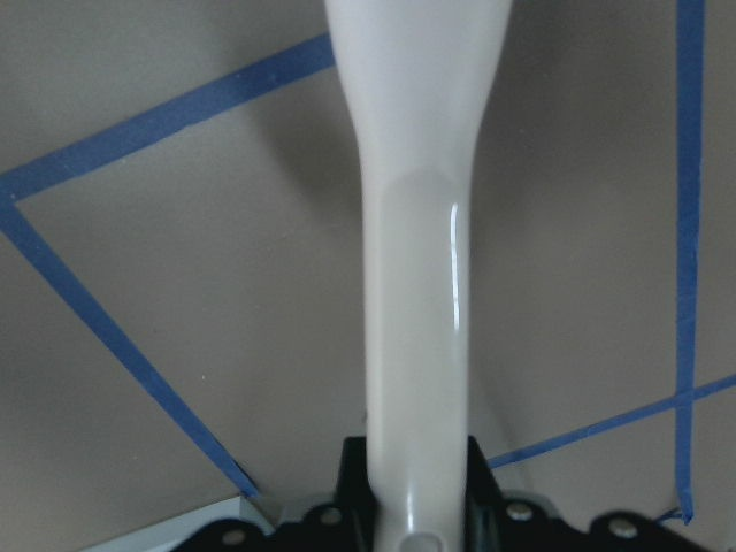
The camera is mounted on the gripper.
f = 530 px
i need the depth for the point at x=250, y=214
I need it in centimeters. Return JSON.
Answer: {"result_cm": 19.5}
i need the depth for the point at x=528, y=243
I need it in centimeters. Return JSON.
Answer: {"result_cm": 22.3}
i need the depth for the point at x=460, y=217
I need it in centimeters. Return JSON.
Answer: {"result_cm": 11.1}
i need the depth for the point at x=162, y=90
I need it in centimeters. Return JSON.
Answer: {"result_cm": 16.6}
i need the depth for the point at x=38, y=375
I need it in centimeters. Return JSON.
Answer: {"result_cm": 22.0}
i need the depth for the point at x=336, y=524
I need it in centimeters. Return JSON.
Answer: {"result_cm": 11.0}
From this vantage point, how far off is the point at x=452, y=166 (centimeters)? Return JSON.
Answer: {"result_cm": 10.8}
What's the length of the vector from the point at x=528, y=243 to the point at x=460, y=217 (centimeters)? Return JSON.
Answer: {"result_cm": 12.1}
